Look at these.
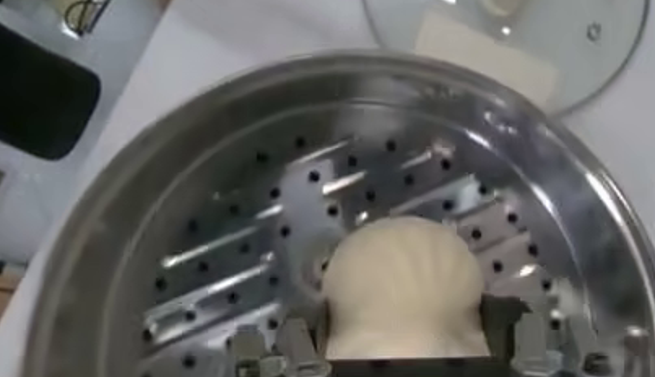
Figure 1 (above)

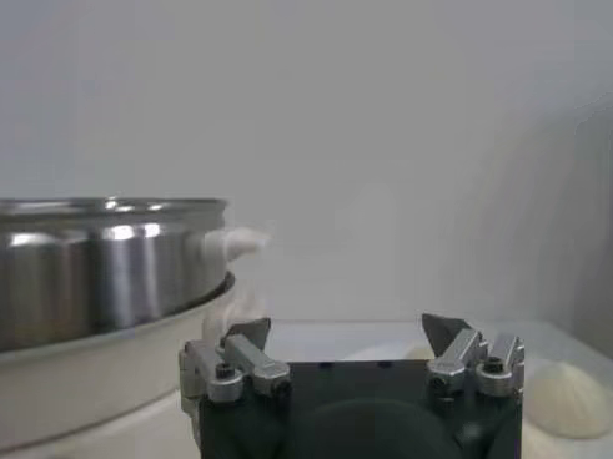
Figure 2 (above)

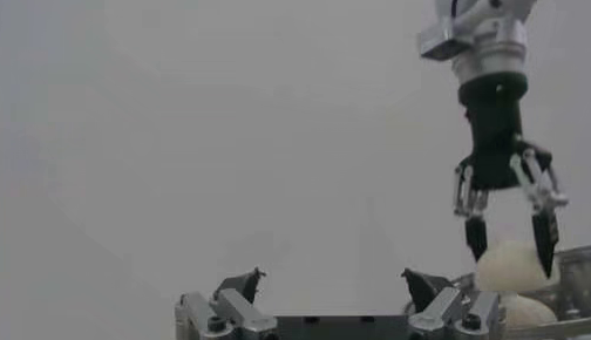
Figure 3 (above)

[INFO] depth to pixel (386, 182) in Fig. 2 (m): 0.70
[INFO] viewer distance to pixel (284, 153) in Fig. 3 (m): 0.72
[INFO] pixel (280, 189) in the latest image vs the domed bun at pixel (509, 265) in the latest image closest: domed bun at pixel (509, 265) in the latest image
